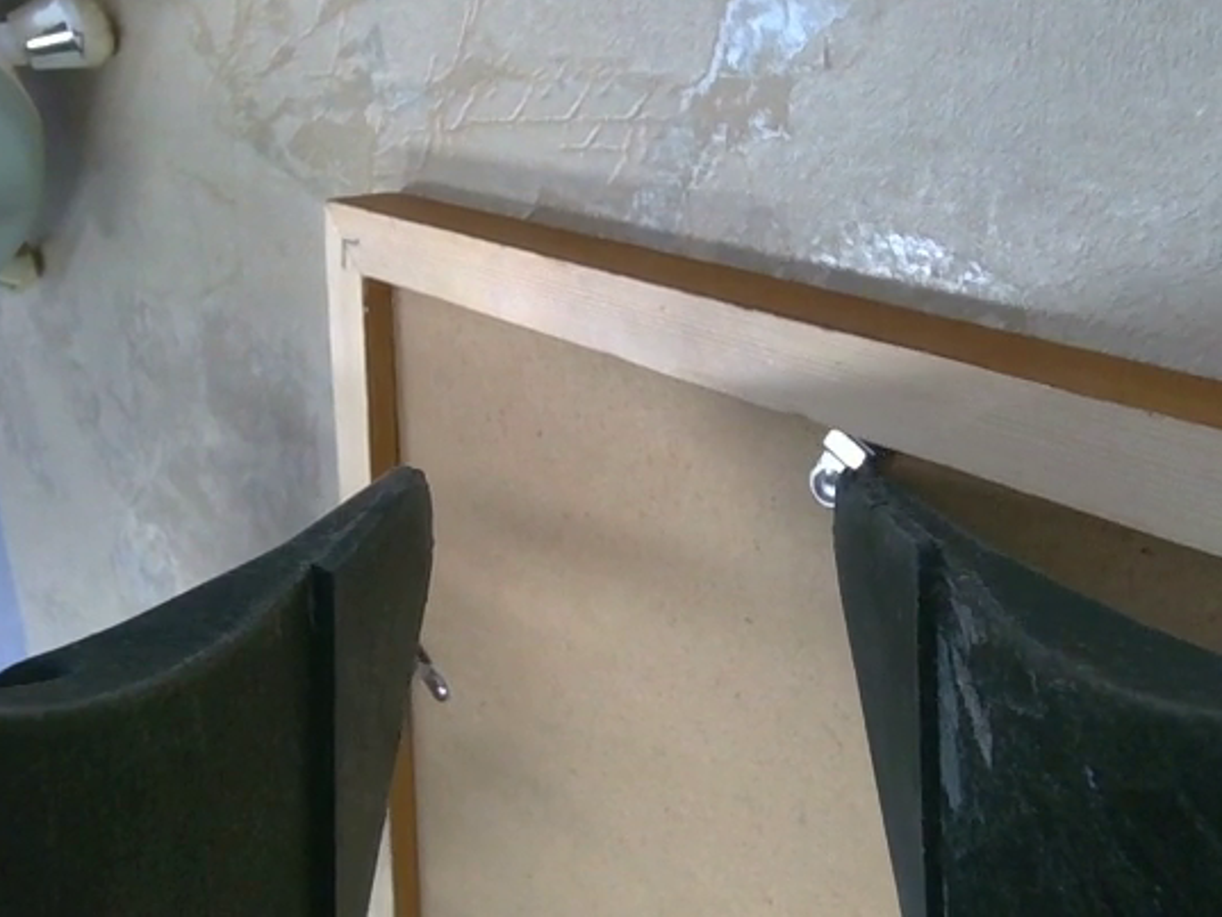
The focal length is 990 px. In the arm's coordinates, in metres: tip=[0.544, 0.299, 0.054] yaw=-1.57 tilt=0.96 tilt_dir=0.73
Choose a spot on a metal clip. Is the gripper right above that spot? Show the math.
Metal clip: at (843, 451)
Where the gripper would land: (739, 451)
Offset right in the image ≈ 0.023 m
Offset up in the image ≈ 0.006 m
Image right, in the arm's axes = (cos(yaw), sin(yaw)) = (cos(-1.57), sin(-1.57)) = (0.001, -1.000)
Image up, in the arm's axes = (-sin(yaw), cos(yaw)) = (1.000, 0.001)
Move = offset right × image right + offset up × image up = 0.023 × (0.001, -1.000) + 0.006 × (1.000, 0.001) = (0.006, -0.023) m
Target = tip + move = (0.544, 0.299) + (0.006, -0.023) = (0.550, 0.276) m
Length of the move = √(0.006² + (-0.023)²) = 0.024 m
Lined up (within 0.02 m)? 0.024 ≥ 0.02, so no
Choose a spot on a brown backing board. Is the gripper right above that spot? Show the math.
Brown backing board: at (642, 747)
Where the gripper would land: (739, 451)
Offset right in the image ≈ -0.029 m
Offset up in the image ≈ -0.073 m
Image right, in the arm's axes = (cos(yaw), sin(yaw)) = (cos(-1.57), sin(-1.57)) = (0.001, -1.000)
Image up, in the arm's axes = (-sin(yaw), cos(yaw)) = (1.000, 0.001)
Move = offset right × image right + offset up × image up = -0.029 × (0.001, -1.000) + (-0.073) × (1.000, 0.001) = (-0.073, 0.029) m
Target = tip + move = (0.544, 0.299) + (-0.073, 0.029) = (0.471, 0.328) m
Length of the move = √((-0.073)² + 0.029²) = 0.079 m
Lined up (within 0.02 m)? 0.079 ≥ 0.02, so no
